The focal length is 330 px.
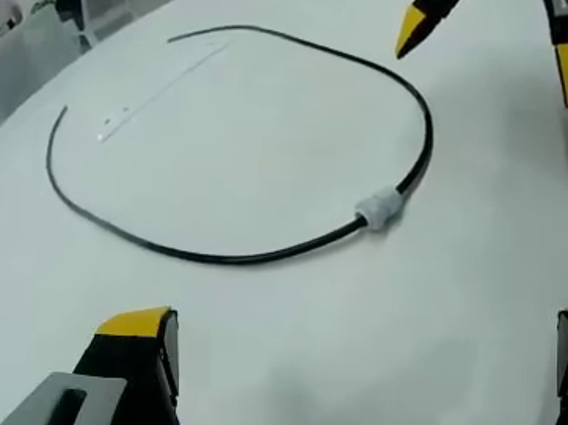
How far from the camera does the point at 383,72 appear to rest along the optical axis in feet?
1.14

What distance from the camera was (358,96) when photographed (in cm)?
32.8

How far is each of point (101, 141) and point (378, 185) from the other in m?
0.37

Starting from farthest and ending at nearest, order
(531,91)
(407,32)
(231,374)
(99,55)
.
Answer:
1. (99,55)
2. (531,91)
3. (407,32)
4. (231,374)

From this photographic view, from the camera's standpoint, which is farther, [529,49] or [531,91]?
[529,49]

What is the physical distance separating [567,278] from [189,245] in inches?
10.61

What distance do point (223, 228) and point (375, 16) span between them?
457mm

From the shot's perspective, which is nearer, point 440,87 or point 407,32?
point 407,32

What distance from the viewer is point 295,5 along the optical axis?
1.981 feet

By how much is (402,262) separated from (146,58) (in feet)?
2.04

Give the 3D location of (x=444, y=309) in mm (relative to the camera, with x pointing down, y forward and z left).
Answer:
(60, 173, -90)

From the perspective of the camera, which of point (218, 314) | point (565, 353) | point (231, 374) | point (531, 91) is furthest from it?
point (531, 91)

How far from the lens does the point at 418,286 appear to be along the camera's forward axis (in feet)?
0.61

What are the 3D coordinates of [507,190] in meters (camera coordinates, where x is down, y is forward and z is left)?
(-0.013, 0.209, -0.166)

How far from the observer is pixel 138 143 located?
368 mm

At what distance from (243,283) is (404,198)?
0.422 feet

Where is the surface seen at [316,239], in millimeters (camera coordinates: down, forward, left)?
(17, 218, -21)

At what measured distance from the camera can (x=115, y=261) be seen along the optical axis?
10.21 inches

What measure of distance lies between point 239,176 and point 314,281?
0.12 meters

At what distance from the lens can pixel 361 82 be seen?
0.34 metres

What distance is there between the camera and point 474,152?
241mm

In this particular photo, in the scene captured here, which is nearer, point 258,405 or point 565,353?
point 565,353

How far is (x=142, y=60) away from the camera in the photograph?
58.4cm
